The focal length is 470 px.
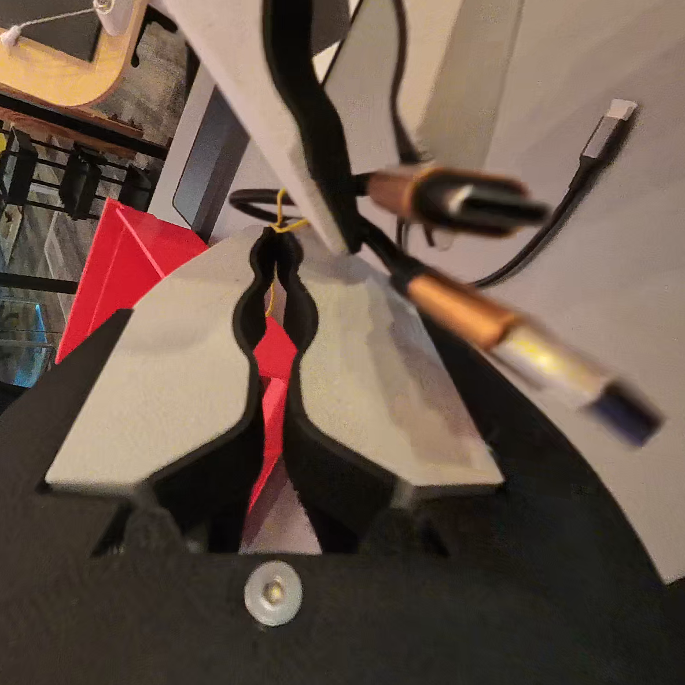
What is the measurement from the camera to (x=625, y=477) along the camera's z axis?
23.6cm

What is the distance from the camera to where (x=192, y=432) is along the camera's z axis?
70mm

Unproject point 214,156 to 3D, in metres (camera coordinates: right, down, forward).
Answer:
(-0.148, -0.212, 0.487)

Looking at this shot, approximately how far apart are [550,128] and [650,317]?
108mm

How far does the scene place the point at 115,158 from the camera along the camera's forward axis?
8.829ft

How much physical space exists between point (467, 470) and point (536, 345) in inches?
0.84

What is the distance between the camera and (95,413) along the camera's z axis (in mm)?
70

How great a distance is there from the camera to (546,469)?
0.073 metres

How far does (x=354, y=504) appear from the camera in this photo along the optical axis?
0.074m

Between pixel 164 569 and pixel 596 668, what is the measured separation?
0.141ft

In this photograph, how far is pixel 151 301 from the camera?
91mm

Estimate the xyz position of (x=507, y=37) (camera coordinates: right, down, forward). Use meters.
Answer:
(0.023, -0.044, 0.064)

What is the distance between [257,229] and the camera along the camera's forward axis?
4.53 inches

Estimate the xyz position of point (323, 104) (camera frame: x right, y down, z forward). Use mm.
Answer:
(-4, -45, 82)

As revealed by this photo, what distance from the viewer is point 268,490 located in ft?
1.311
